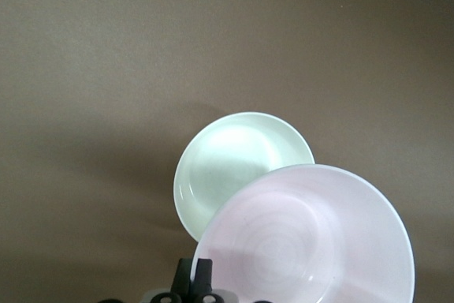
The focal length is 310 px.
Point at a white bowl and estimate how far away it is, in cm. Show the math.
Location: (241, 146)
Edges: (175, 201), (289, 125)
Size in the image = sqrt((289 - 175)^2 + (201 - 125)^2) = 137 px
True size: about 12.0 cm
Depth = focal length * true size / size in the image = 310 * 12.0 / 137 = 27.2 cm
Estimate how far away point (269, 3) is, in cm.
26.6
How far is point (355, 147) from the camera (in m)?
0.308
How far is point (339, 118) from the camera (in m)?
0.299
